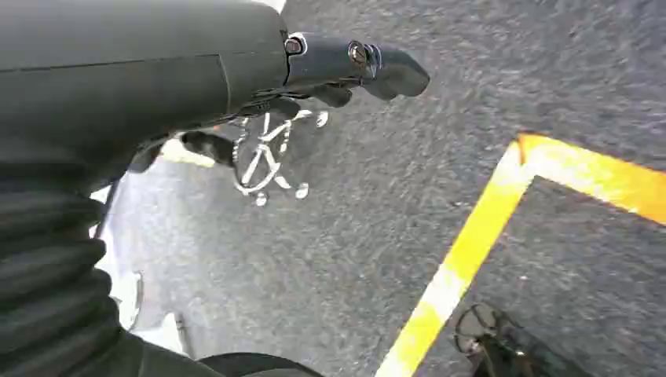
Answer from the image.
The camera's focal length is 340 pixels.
(1) Say the depth of the surface at (268,134).
Solution: 129 centimetres
